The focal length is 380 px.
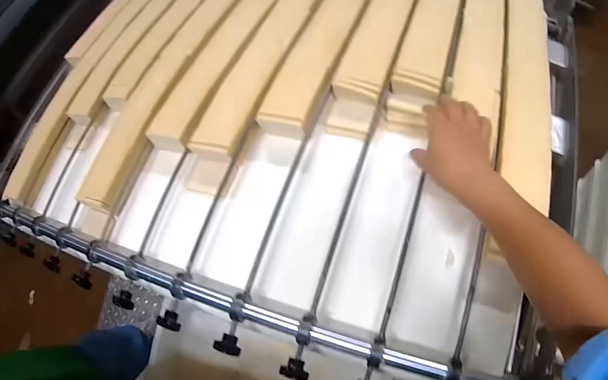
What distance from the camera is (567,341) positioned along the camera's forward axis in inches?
10.20

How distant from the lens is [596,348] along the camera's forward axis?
0.681 feet

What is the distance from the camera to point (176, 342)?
1.059 metres

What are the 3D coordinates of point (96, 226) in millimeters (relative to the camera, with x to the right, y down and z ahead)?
(-369, 43, 601)

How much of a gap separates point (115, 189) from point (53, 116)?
0.348 m

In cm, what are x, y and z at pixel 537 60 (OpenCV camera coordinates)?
(38.3, -24.8, 54.4)

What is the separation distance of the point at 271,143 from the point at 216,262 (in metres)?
0.200

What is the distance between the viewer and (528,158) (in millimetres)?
464

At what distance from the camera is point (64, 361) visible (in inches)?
26.47

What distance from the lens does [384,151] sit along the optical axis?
551mm

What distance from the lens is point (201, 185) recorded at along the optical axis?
1.968 ft

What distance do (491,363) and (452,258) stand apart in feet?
0.491

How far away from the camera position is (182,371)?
998 mm

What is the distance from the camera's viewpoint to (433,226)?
0.501m

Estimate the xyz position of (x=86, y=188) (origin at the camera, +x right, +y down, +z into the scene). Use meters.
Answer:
(-0.394, -0.025, 0.608)
